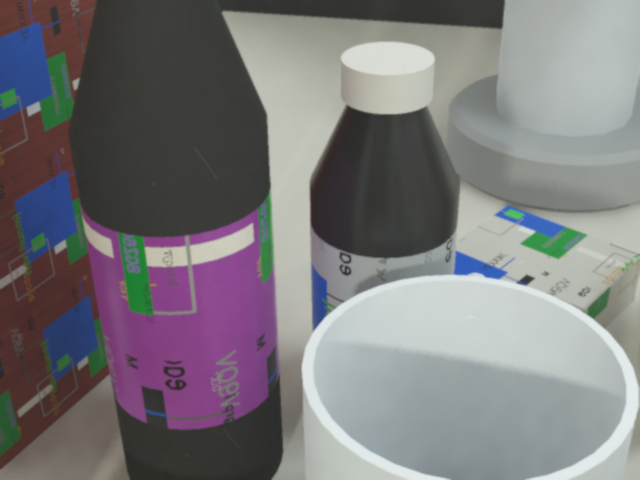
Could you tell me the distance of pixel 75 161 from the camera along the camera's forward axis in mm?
267

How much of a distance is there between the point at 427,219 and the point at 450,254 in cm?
2.4

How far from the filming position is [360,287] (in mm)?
309

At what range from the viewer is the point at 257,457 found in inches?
12.70

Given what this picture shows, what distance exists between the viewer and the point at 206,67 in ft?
0.823

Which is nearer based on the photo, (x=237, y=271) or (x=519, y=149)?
(x=237, y=271)

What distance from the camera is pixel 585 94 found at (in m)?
0.489

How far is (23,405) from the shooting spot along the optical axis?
344 mm

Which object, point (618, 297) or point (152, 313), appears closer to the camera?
point (152, 313)

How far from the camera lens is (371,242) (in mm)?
299

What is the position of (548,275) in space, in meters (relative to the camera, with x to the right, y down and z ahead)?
(0.101, 0.016, 0.401)

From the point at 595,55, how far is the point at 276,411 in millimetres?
272

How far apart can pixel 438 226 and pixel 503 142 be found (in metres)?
0.210

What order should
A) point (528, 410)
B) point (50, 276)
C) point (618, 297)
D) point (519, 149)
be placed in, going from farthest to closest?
point (519, 149) → point (618, 297) → point (50, 276) → point (528, 410)

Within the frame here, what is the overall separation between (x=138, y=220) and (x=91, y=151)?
23 mm

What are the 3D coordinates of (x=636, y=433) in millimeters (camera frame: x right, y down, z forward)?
(123, 75, 354)

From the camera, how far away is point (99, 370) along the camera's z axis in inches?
14.99

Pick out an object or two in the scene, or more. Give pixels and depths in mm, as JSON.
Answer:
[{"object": "mug", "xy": [465, 386], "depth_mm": 306}]
